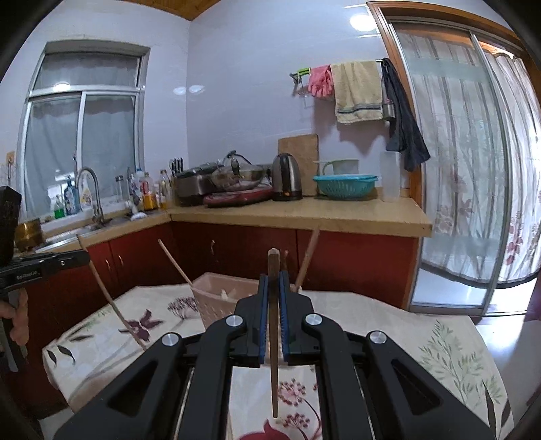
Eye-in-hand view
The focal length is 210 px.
Tell me how much more distant point <426, 254> is than point <374, 111>. [mm] -> approximately 237 millimeters
How far is point <155, 111> from me, looking through this camera? [mm] -> approximately 1319 millimeters
What's the camera-distance offset of point <228, 174> beyond point <431, 332>? [mm] -> approximately 649 millimeters
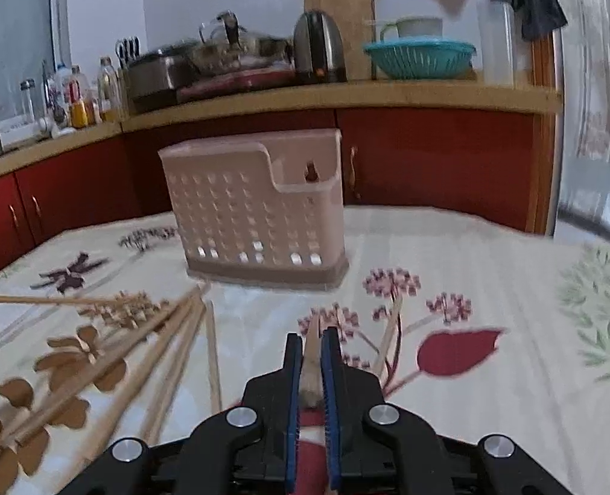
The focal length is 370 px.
Tell me how much more distant point <598, 178> is than point <396, 371>. [mm] -> approximately 743 millimeters
How far is point <181, 227> from me, looking through this camera? [mm] -> approximately 393 millimeters
What's the camera-distance offset of point <185, 351> beyond point <149, 422>? [mm] -> approximately 72 millimeters
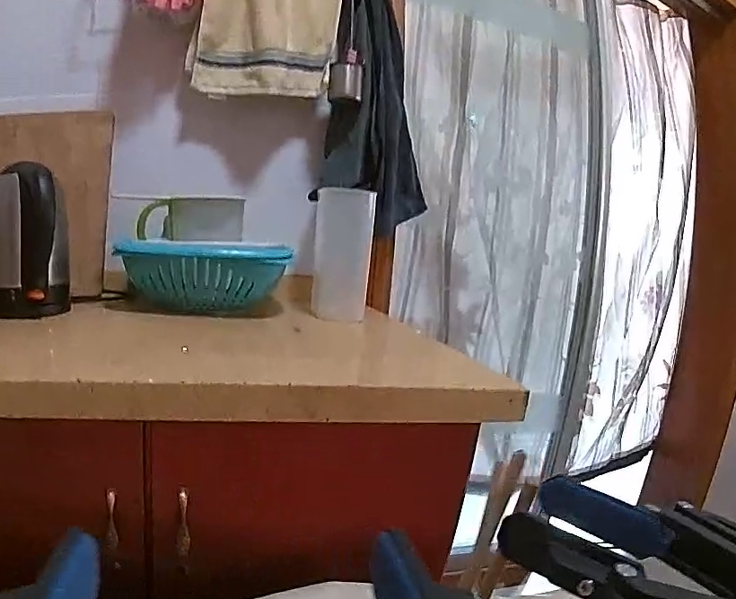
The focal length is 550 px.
Tell me how much more distant point <640, 382> is than point <110, 462>. [mm] -> approximately 1314 millimeters
How far is point <321, 584> from me, looking through this camera? [mm] -> approximately 518 millimeters
What's the camera-distance offset of point <377, 33> beyond point <202, 394>? [mm] -> approximately 505 millimeters
